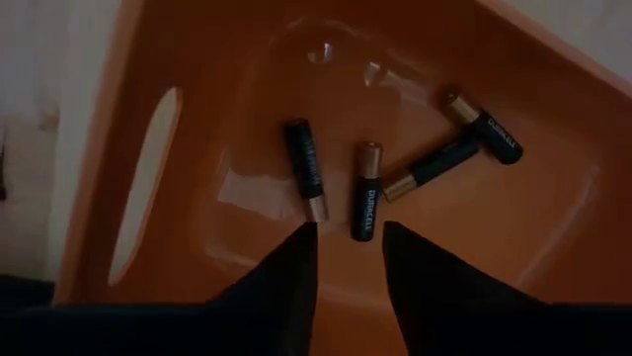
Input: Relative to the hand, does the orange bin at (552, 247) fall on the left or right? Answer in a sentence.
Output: In this image, the orange bin at (552, 247) sits on the gripper's right.
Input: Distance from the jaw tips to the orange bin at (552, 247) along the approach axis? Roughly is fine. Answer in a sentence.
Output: The forward offset of the orange bin at (552, 247) from the gripper's fingertips along the gripper's axis is 4 centimeters.
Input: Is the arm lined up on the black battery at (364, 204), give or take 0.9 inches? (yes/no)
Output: Yes
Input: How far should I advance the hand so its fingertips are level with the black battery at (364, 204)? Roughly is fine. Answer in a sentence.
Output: Ignoring sideways offset, the black battery at (364, 204) is ahead of the fingertips along the gripper's pointing direction by 3 centimeters.
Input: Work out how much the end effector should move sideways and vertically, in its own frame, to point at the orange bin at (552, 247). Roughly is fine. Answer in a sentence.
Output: The sideways and vertical offset from the gripper's axis to the orange bin at (552, 247) is 11 centimeters right and 3 centimeters down.
